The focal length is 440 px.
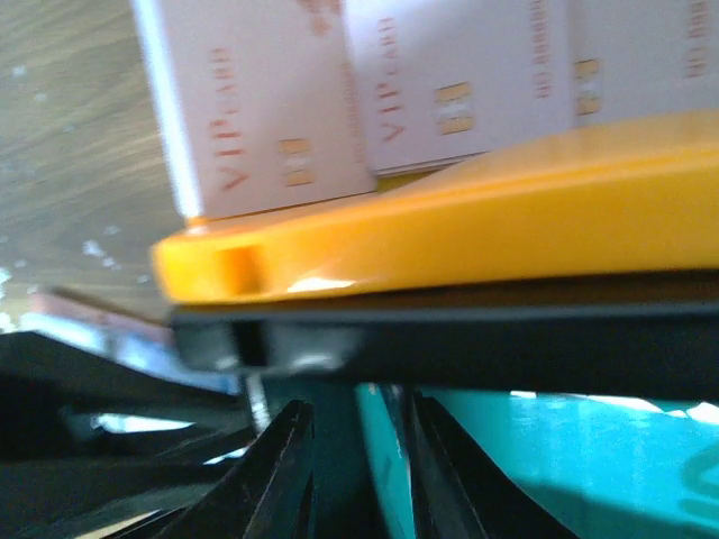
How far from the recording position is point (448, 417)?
80 millimetres

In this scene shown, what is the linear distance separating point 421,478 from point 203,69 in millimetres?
93

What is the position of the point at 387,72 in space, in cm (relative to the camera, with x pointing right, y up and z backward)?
(0.7, 5.2, -11.4)

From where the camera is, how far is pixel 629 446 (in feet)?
0.343

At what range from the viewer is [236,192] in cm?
9.4

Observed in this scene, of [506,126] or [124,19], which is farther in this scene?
[124,19]

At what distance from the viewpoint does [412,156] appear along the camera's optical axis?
0.116 m

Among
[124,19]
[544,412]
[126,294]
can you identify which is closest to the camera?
[544,412]

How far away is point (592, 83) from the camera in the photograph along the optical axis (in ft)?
0.307

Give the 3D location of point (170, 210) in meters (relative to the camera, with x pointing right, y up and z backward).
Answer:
(-0.076, 0.024, -0.174)

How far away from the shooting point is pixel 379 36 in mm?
113

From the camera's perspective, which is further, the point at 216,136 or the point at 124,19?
the point at 124,19

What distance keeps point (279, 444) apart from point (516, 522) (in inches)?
1.48

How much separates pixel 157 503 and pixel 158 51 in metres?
0.105

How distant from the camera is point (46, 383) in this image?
0.119m

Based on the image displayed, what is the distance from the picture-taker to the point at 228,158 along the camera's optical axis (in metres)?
0.093
